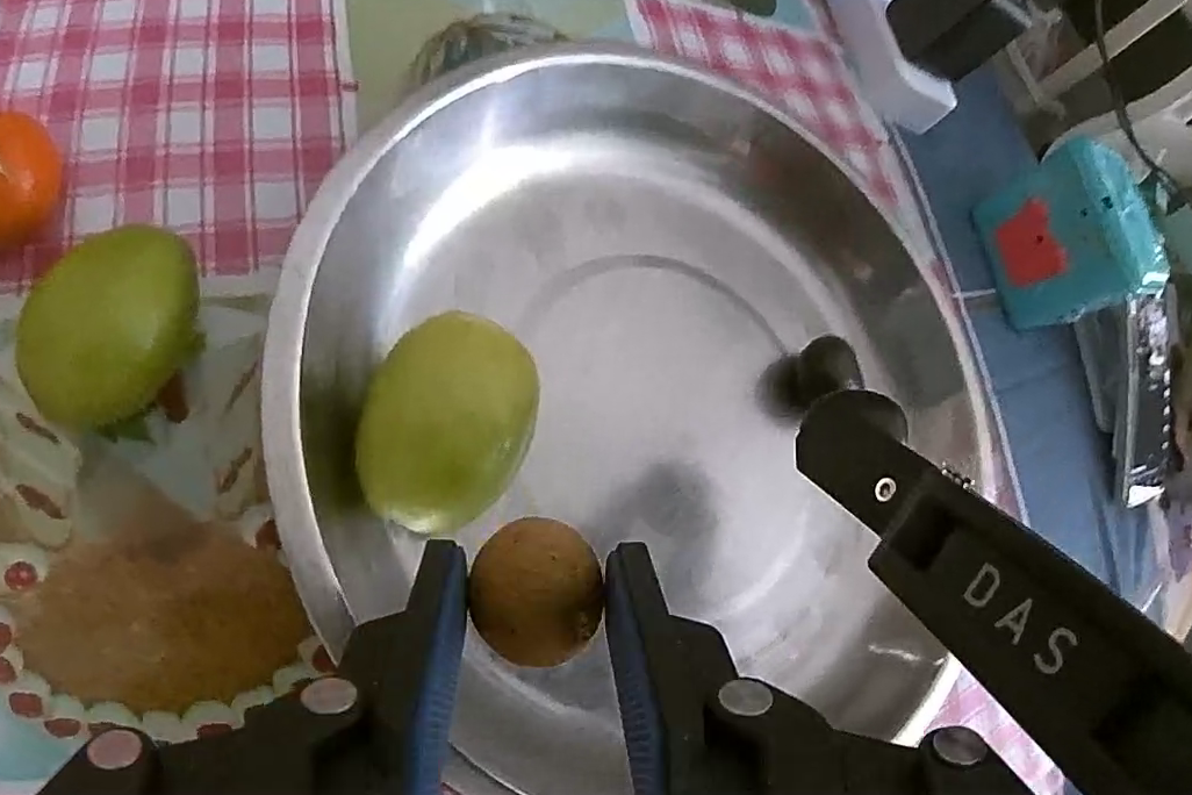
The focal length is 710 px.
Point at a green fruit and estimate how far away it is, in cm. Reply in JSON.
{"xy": [453, 401], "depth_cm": 15.0}
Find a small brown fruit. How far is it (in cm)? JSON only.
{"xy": [537, 585], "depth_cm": 11.0}
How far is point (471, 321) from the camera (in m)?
0.161
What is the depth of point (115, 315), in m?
0.131
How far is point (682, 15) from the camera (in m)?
0.276
